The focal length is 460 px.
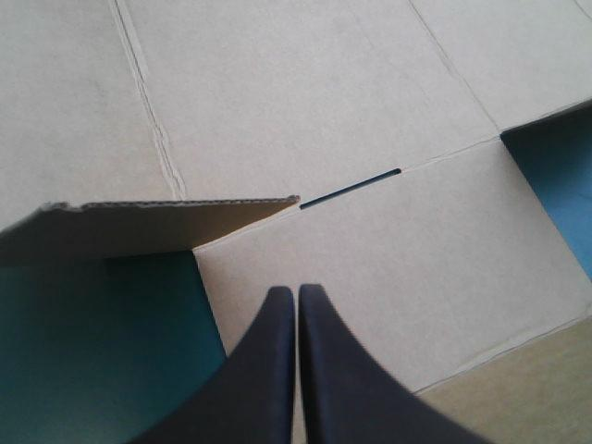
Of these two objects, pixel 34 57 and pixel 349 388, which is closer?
pixel 349 388

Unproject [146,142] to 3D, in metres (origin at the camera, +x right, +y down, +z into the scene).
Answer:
(-0.082, -0.032, 0.259)

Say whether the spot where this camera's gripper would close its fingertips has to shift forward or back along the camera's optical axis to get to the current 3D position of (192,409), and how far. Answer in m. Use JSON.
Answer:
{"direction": "back", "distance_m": 0.053}

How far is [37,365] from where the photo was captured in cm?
21.4

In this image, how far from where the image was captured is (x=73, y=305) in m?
0.22

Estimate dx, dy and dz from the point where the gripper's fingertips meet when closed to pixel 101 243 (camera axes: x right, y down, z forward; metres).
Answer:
(-0.071, -0.015, 0.047)

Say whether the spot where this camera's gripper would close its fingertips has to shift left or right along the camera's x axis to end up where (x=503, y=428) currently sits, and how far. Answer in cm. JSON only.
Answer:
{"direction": "right", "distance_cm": 9.2}

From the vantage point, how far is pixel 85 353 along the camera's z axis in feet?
0.71

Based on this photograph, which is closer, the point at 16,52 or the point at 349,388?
the point at 349,388

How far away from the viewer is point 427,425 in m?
0.06

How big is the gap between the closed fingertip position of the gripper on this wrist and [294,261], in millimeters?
113

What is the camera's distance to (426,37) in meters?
0.29

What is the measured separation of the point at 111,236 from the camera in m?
0.16

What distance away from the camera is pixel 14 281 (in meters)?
0.23

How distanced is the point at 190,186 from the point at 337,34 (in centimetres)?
13.4

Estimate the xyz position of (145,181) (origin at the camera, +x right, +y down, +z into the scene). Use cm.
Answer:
(-8.0, -1.0, 25.0)

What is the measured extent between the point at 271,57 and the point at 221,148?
6.9cm

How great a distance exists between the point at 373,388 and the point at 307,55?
0.24m

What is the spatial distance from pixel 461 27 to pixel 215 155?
17.5 centimetres

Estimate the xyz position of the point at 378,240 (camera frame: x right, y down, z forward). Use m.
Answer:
(0.045, 0.022, 0.237)

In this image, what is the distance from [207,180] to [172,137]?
0.115 ft

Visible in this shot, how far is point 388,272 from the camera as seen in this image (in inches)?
9.08

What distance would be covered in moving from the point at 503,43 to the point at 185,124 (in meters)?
0.20

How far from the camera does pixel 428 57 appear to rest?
28.2 centimetres
